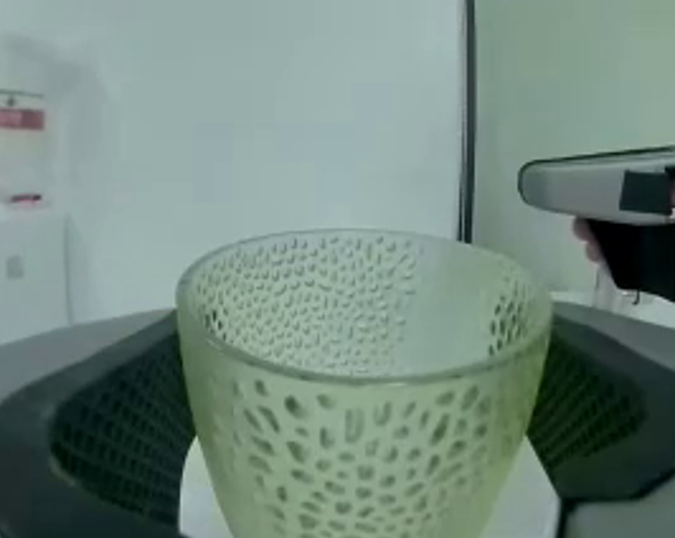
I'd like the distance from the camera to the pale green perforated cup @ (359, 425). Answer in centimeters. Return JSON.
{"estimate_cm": 6.5}
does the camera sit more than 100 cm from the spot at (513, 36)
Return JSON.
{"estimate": false}
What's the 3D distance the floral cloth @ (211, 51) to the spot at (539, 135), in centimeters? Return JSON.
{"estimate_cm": null}
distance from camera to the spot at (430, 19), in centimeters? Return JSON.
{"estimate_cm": 57.0}
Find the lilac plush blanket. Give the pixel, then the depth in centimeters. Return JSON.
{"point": null, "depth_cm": null}
